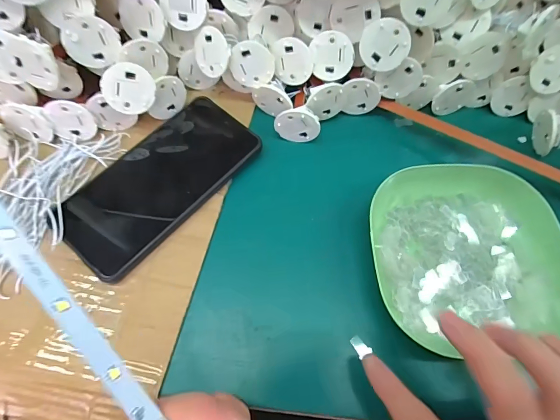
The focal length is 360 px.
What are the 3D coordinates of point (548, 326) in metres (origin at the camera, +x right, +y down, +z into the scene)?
(0.183, 0.079, 0.238)

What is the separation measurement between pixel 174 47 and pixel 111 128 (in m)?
0.090

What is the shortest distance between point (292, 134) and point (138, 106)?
0.423 ft

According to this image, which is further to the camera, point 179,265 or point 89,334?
point 179,265

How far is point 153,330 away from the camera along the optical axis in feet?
0.803

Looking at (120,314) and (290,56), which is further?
(290,56)

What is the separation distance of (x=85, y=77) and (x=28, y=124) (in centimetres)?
5.9

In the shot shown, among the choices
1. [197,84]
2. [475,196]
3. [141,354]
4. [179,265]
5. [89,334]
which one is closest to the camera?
[89,334]

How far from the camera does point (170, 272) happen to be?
263mm

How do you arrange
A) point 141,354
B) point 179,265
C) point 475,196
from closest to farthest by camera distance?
point 141,354 < point 179,265 < point 475,196

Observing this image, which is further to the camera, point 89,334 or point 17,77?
point 17,77

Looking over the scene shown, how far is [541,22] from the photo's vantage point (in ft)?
0.870

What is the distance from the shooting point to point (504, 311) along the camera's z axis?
248 millimetres

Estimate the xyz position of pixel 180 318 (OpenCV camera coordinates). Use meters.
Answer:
(-0.070, 0.077, 0.252)

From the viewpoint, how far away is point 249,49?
290 mm

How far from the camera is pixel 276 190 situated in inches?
12.37

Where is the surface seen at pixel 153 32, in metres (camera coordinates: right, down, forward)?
(-0.103, -0.145, 0.293)

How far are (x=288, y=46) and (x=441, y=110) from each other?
15.7 centimetres

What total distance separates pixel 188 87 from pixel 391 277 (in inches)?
9.73

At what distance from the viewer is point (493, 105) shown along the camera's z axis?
1.108 ft

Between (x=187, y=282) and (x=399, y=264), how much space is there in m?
0.157

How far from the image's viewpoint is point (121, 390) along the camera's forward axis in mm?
140

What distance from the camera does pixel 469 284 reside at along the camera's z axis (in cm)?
26.1
